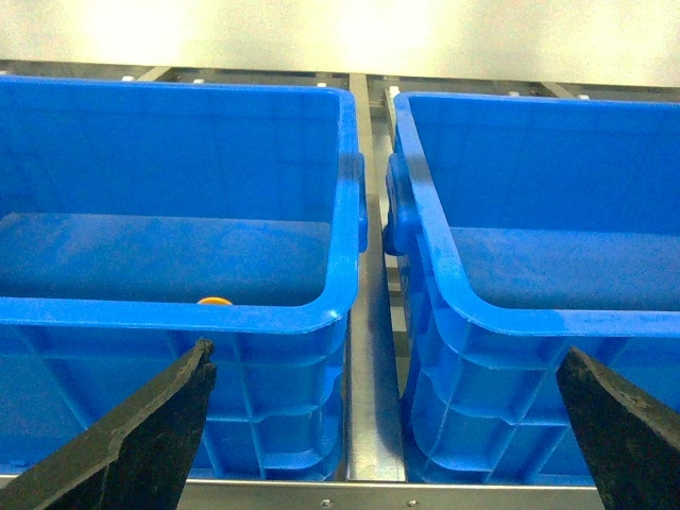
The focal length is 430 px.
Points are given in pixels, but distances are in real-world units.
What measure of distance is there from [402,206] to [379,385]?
0.14 meters

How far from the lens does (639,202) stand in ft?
1.65

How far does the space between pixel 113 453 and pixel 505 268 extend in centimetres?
46.0

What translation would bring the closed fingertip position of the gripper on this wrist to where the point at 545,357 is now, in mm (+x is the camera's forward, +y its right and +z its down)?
(96, 81, 19)

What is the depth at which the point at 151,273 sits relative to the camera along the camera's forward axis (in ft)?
1.47

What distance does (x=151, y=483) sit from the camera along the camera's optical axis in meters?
0.07

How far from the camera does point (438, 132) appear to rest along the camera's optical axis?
0.44 m

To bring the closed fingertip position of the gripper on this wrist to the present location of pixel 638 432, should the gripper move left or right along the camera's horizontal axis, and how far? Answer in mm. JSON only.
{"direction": "right", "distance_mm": 43}

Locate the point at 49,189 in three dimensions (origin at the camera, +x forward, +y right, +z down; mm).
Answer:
(490, -350, -90)

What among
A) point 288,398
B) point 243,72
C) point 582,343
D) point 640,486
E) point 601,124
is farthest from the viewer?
point 243,72

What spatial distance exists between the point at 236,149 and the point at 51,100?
0.18m

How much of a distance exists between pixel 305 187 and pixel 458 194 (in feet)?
0.58

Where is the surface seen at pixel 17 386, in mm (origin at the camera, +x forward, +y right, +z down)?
(208, -164, 59)

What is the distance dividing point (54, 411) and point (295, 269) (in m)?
0.26

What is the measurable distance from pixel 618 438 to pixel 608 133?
0.46 meters

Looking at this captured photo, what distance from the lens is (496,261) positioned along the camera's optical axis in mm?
481

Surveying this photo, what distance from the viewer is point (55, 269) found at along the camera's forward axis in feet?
1.47

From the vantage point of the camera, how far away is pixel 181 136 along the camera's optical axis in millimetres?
445

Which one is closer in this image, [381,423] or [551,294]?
[381,423]

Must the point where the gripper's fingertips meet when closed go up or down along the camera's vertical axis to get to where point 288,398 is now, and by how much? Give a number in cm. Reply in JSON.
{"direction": "down", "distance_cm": 4.7}

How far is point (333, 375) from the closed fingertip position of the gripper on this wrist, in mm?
155

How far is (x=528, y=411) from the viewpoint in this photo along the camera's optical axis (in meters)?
0.23

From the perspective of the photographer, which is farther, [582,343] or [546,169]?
[546,169]

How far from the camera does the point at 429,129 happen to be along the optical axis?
0.44 metres

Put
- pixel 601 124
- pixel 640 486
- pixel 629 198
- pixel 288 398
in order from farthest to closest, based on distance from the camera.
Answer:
pixel 629 198 > pixel 601 124 > pixel 288 398 > pixel 640 486

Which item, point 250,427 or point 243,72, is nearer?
point 250,427

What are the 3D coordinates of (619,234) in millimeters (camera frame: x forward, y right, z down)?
(528, 334, -41)
